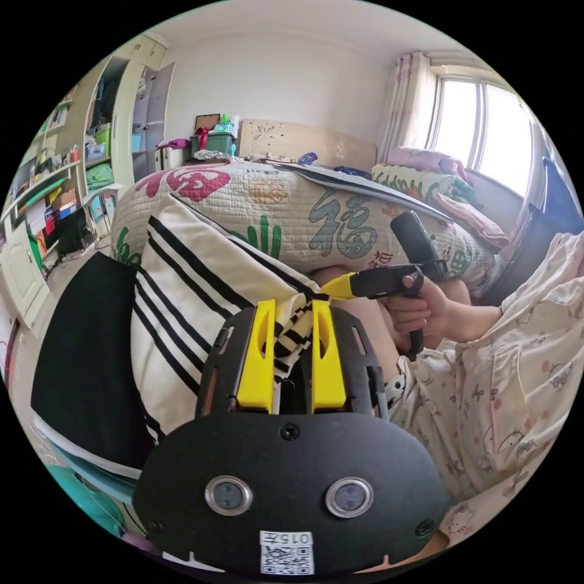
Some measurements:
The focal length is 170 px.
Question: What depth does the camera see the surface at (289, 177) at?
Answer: Roughly 0.312 meters

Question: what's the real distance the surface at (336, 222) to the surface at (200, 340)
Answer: Roughly 0.321 meters

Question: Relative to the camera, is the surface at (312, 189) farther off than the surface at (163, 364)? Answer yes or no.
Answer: Yes

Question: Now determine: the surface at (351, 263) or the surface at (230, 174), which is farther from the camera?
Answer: The surface at (351, 263)

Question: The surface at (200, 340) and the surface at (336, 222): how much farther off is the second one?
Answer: Roughly 0.156 meters

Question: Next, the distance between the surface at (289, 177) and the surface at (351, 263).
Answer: Roughly 0.246 meters

